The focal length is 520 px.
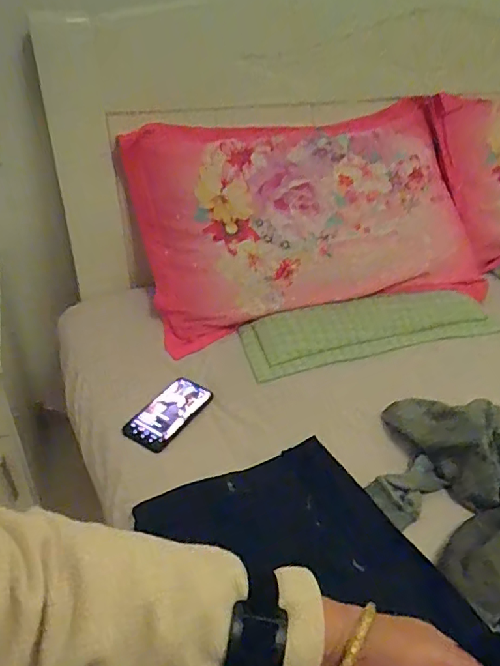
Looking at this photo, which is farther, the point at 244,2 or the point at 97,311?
the point at 97,311

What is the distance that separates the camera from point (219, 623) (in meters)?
0.314

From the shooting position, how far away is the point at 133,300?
103.4cm

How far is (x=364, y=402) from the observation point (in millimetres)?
896

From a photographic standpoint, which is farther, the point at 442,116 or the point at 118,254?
the point at 118,254

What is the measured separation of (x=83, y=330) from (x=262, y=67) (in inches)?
22.01

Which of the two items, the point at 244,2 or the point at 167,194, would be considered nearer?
the point at 244,2

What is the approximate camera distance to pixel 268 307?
1.001m

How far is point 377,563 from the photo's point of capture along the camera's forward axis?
64.4cm

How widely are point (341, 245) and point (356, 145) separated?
21.0cm

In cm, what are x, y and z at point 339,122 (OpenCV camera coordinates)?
(17.1, -40.3, 100.4)

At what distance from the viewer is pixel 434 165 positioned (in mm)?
1134

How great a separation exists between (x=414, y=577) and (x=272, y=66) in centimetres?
74.4

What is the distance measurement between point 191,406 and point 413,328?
460 millimetres

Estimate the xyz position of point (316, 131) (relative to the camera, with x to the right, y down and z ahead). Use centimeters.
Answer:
(12.6, -38.1, 99.2)

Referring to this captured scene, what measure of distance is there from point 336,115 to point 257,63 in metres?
0.250

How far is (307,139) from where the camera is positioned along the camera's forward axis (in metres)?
0.994

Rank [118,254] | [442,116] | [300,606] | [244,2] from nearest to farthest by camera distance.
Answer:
[300,606] → [244,2] → [442,116] → [118,254]

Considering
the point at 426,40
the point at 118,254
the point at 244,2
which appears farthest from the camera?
the point at 118,254

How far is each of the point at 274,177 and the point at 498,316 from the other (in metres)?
0.555

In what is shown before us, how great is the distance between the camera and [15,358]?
4.166 feet

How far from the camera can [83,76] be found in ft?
2.747

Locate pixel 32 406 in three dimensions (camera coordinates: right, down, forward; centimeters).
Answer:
(-56.6, 19.3, 135.5)
